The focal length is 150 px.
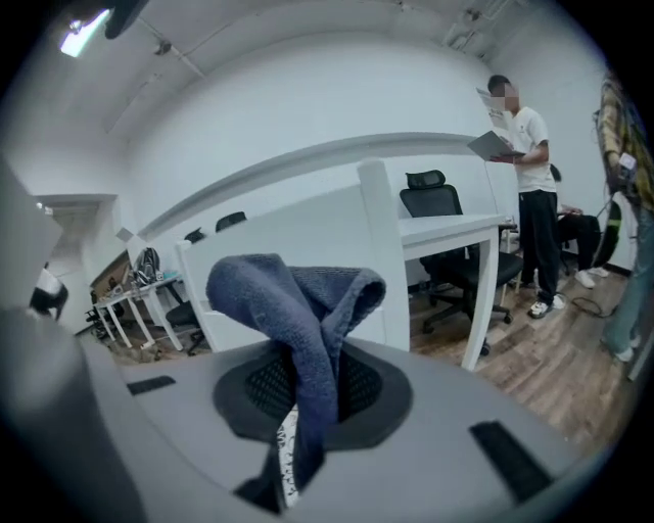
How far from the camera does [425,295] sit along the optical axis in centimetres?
128.1

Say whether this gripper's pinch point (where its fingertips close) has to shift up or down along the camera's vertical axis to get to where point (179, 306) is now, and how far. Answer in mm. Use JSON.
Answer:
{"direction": "down", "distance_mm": 403}

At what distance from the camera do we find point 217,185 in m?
1.213

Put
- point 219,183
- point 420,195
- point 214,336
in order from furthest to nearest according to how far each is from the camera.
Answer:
point 219,183 → point 420,195 → point 214,336

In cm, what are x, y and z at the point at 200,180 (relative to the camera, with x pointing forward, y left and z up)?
(115.3, 114.1, 77.5)

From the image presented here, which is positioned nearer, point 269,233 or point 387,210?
point 387,210

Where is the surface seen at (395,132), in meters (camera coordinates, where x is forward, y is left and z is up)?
(0.982, -0.615, 1.067)

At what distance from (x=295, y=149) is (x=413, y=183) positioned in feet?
3.161

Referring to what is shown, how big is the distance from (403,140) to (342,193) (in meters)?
1.596

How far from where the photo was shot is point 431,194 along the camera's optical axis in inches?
39.81

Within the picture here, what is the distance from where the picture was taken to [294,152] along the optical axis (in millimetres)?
1095

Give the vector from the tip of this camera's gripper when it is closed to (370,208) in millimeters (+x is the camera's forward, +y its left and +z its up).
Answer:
(18, -49, 98)

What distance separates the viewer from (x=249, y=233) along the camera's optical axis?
0.517 feet

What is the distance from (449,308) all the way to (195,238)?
7.518 ft

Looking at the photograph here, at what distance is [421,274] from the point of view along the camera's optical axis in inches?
53.75

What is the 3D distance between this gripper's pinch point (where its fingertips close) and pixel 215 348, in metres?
0.264

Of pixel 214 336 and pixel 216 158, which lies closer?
pixel 214 336

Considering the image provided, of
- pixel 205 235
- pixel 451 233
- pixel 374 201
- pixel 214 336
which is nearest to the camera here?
pixel 374 201

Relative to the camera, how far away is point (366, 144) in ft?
3.744

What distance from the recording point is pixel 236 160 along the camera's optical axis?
1106 millimetres

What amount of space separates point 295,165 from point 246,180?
1.585 feet

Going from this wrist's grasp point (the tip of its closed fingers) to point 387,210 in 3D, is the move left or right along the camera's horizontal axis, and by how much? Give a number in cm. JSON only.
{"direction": "right", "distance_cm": 6.4}

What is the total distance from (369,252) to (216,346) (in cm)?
31.2

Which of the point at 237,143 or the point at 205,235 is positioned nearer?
the point at 237,143

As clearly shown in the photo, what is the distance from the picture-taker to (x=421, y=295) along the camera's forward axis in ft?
4.263

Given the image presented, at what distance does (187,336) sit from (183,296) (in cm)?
51.1

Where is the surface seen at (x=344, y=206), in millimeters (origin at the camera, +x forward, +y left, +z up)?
(128, -20, 47)
